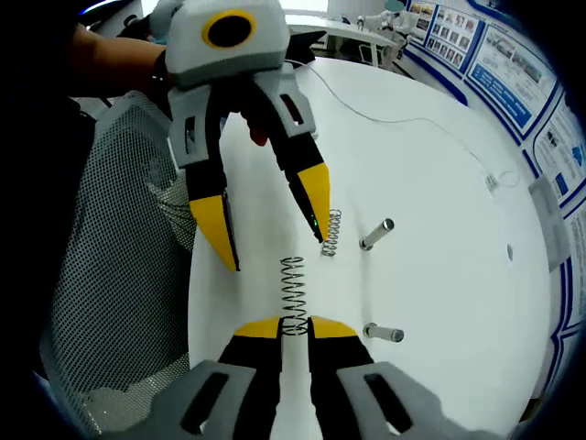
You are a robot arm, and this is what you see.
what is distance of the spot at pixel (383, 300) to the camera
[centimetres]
Estimated at 19 cm.
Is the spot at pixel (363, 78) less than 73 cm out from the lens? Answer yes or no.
Yes
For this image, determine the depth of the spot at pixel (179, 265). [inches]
Close to 8 in.
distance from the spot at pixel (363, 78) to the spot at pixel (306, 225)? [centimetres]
It comes to 50 cm.
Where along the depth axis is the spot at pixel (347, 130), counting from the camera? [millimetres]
The spot at pixel (347, 130) sits about 292 mm away.
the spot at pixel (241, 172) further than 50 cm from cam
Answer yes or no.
No
